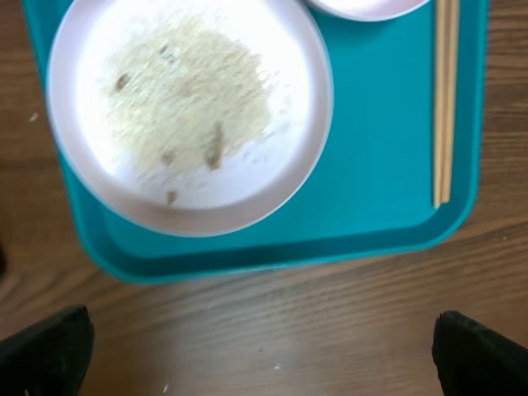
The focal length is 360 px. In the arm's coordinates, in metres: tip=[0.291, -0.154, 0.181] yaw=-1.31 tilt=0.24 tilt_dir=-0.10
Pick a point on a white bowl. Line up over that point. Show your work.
White bowl: at (231, 196)
Where the gripper would land: (243, 187)
Error right in the image ≈ -0.010 m
Error up in the image ≈ -0.007 m
Image right, in the arm's axes = (cos(yaw), sin(yaw)) = (cos(-1.31), sin(-1.31)) = (0.258, -0.966)
Image up, in the arm's axes = (-sin(yaw), cos(yaw)) = (0.966, 0.258)
Move = error right × image right + error up × image up = -0.010 × (0.258, -0.966) + (-0.007) × (0.966, 0.258) = (-0.009, 0.008) m
Target = tip + move = (0.291, -0.154) + (-0.009, 0.008) = (0.282, -0.146) m
Distance to move = √((-0.009)² + 0.008²) = 0.012 m
Lined up before moving (within 0.02 m)? 0.012 < 0.02, so yes
